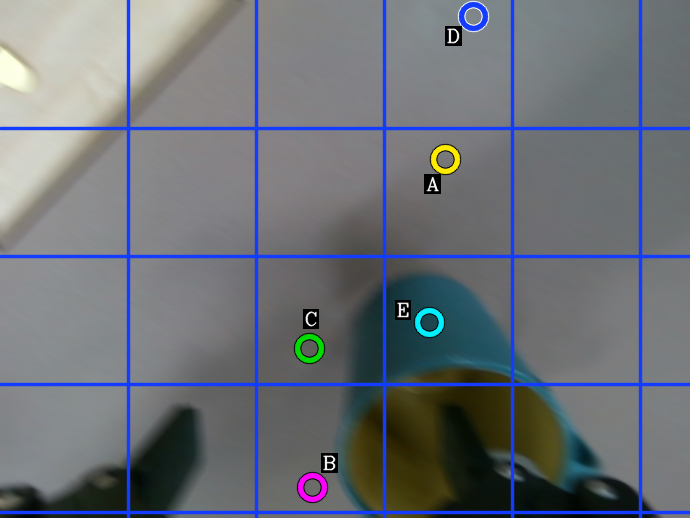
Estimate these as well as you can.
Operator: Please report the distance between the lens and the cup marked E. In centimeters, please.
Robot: 16.4 centimeters
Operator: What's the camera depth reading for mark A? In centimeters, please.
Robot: 20.5 centimeters
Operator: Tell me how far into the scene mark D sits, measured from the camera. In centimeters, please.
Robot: 18.6 centimeters
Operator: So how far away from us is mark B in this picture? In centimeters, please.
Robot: 26.5 centimeters
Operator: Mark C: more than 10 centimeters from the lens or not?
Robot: yes
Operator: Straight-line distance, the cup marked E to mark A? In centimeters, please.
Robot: 8.7 centimeters
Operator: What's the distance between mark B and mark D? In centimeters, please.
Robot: 27.8 centimeters
